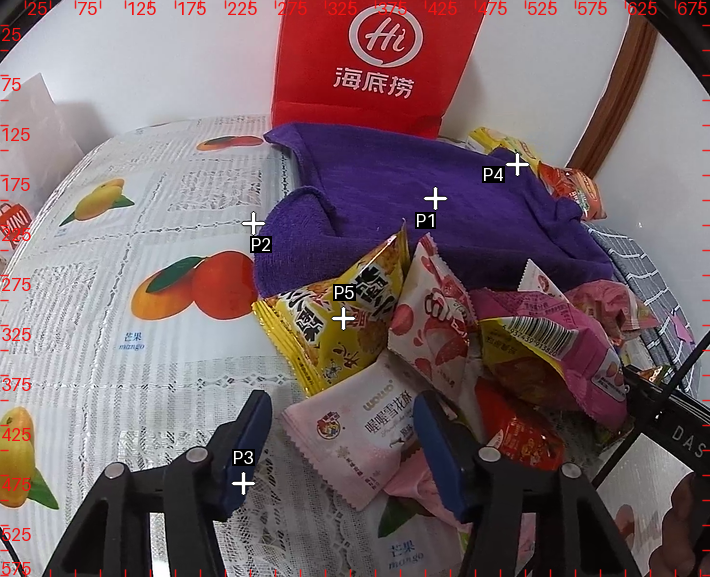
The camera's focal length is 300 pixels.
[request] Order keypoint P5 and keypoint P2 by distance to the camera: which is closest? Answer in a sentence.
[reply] Of keypoint P5 and keypoint P2, the one in front from the camera's view is keypoint P5.
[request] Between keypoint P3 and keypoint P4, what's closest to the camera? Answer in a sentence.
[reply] Weighing keypoint P3 against keypoint P4 for camera distance, the nearer is keypoint P3.
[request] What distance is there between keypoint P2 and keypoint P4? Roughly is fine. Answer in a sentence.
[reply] Keypoint P2 and keypoint P4 sit about 38cm from each other.
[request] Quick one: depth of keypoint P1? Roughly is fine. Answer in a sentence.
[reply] The scene depth at keypoint P1 is 29cm.
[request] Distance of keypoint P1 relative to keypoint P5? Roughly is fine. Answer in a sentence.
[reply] Going straight from keypoint P5 to keypoint P1 covers 21cm.
